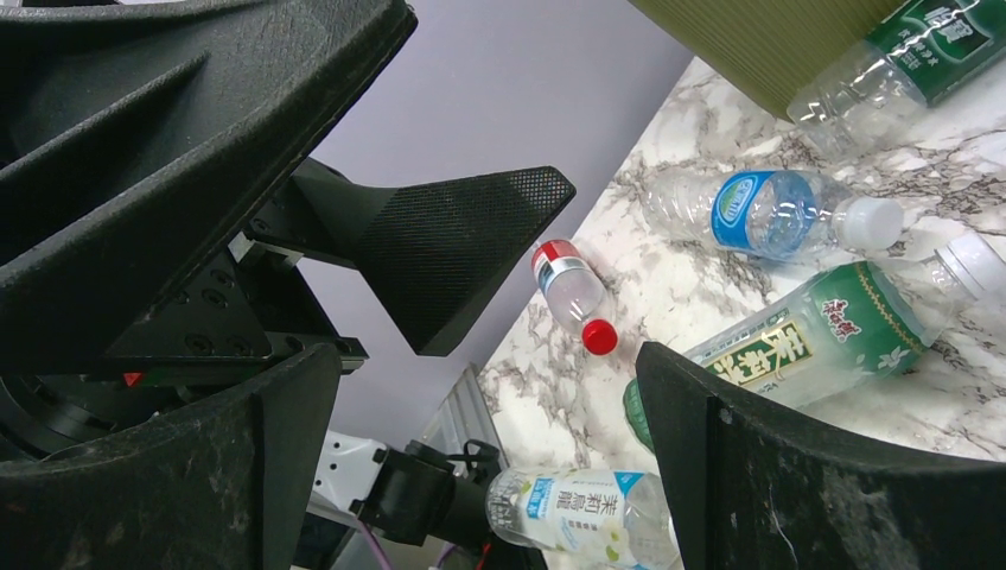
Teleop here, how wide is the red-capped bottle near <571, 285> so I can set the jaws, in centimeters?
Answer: 6.1cm
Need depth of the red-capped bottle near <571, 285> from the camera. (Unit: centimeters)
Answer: 54.9cm
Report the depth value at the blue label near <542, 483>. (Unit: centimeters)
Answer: 40.3cm
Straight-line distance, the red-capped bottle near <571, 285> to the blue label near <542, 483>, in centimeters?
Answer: 21.8cm
